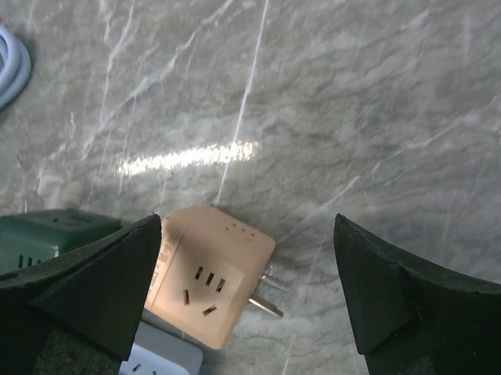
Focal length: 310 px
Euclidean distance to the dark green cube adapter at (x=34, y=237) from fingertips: 5 inches
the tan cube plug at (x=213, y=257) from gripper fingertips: 1 inch
